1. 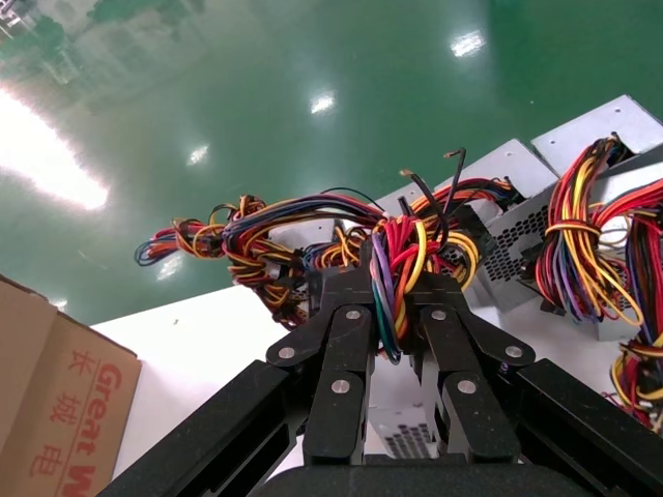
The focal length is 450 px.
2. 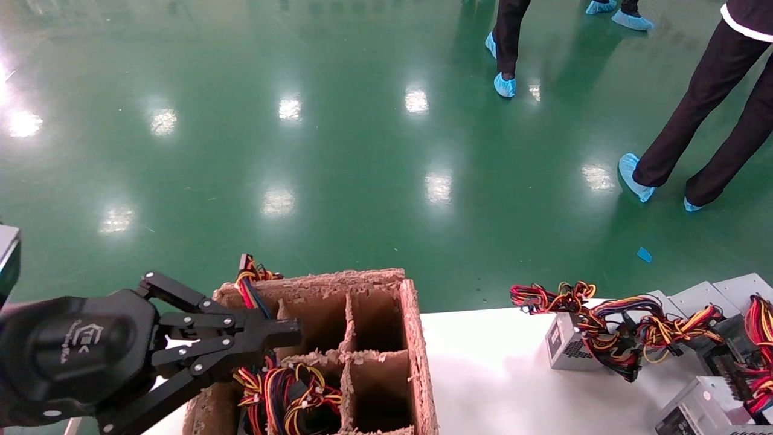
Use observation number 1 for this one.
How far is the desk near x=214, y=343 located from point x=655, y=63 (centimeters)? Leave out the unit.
151.3
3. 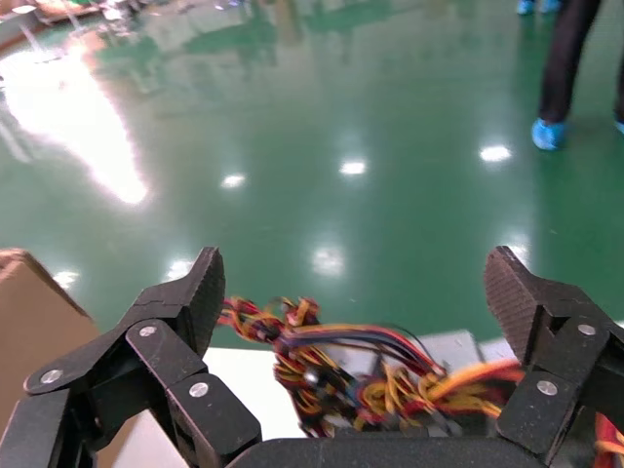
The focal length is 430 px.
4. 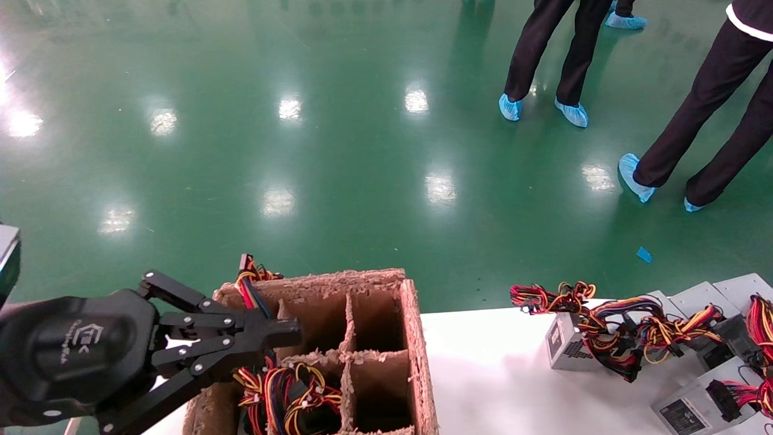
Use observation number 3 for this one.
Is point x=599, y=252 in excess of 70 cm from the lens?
Yes
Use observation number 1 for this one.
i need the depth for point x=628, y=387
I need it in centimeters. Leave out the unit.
32.8
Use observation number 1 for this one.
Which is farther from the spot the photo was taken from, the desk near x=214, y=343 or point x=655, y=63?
point x=655, y=63
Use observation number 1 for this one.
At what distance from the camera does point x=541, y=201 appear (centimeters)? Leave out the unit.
36.4
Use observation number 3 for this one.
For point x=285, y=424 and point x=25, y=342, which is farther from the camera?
point x=285, y=424
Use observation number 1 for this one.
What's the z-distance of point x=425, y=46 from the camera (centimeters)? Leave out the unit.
184.1
